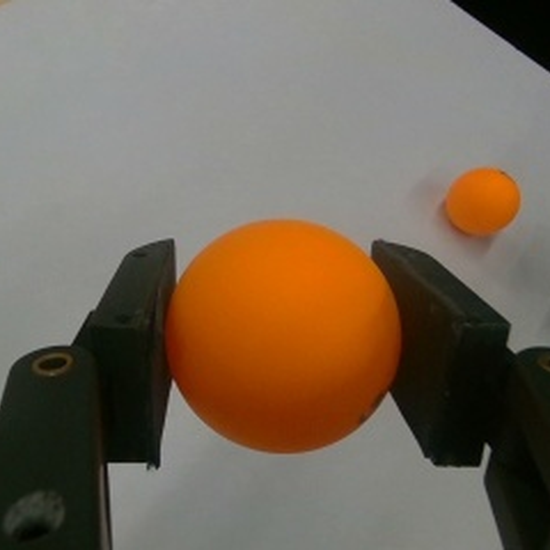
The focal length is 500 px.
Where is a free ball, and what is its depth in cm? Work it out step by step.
Location: (484, 202)
Endpoints: (482, 168), (482, 237)
Size in pixels = 237 - 168 = 69 px
Actual size ~ 4.0 cm
Depth = focal length * actual size / size in pixels = 500 * 4.0 / 69 = 29.0 cm
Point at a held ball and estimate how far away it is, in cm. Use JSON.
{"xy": [285, 335], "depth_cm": 7.7}
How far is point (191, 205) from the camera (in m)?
0.267
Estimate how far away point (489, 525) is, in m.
0.229
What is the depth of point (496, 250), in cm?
31.2
